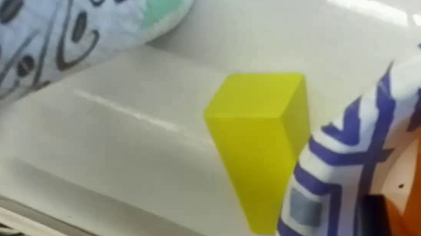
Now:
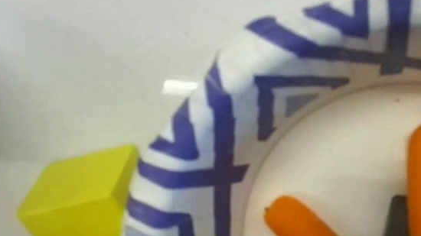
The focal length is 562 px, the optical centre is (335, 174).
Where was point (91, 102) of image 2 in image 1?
[276, 29]
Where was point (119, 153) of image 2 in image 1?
[292, 79]
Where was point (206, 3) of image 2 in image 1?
out of view
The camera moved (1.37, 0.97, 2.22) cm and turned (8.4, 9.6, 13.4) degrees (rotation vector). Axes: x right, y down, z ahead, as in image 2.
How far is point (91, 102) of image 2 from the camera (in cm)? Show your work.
Same point in image 1: (276, 29)
Lens distortion: small
With the camera's turn undone = (276, 29) rotated by (-8.4, -9.6, -13.4) degrees = (158, 139)
Shift in x = 158 − 91 = 67 px
Pixels from centre = 158 − 335 = -177 px
Depth = (focal length × move right − pixels from centre × move ahead) ÷ shift = (562 × 1.37 − (-177) × 2.22) ÷ 67 = (769.94 − (-392.94)) ÷ 67 = 1162.88 ÷ 67 = 17.4 cm
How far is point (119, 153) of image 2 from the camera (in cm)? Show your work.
Same point in image 1: (292, 79)
Lens distortion: small
With the camera's turn undone = (292, 79) rotated by (-8.4, -9.6, -13.4) degrees = (185, 184)
Shift in x = 185 − 119 = 66 px
Pixels from centre = 185 − 335 = -150 px
Depth = (focal length × move right − pixels from centre × move ahead) ÷ shift = (562 × 1.37 − (-150) × 2.22) ÷ 66 = (769.94 − (-333)) ÷ 66 = 1102.94 ÷ 66 = 16.7 cm
